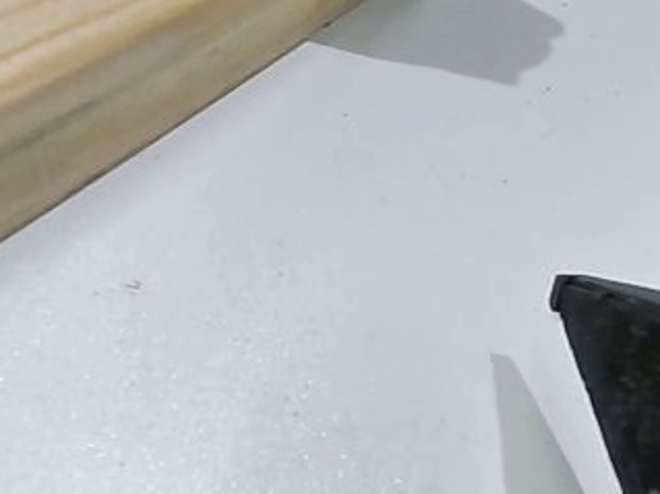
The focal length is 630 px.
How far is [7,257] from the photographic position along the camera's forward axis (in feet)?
0.312

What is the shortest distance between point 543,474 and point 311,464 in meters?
0.036

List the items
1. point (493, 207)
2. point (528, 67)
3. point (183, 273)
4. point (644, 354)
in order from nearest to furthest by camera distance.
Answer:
1. point (644, 354)
2. point (183, 273)
3. point (493, 207)
4. point (528, 67)

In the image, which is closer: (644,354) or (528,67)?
(644,354)

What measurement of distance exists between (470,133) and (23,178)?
9.4cm

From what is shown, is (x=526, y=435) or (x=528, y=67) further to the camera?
(x=528, y=67)

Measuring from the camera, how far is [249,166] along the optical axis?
0.120 m

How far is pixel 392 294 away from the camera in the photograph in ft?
0.365

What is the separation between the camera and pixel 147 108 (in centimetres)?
11.0

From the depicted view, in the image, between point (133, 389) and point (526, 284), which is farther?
point (526, 284)

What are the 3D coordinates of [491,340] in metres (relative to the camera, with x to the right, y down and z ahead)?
(0.027, 0.016, 0.112)

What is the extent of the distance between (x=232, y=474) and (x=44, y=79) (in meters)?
0.062

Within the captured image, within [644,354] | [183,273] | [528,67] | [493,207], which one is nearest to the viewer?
[644,354]

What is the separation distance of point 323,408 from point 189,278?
0.030 meters

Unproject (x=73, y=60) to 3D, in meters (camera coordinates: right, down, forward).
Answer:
(-0.038, -0.028, 0.089)

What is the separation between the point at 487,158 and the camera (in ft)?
0.459

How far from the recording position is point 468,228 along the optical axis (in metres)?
0.126

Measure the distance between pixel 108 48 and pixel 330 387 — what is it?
6.2 centimetres

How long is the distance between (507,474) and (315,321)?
0.037m

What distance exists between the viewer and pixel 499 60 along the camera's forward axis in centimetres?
16.3

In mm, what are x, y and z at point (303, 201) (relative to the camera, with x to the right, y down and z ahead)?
(-5, -9, 118)

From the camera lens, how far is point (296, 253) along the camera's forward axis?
0.363 feet

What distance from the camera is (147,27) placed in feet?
0.322
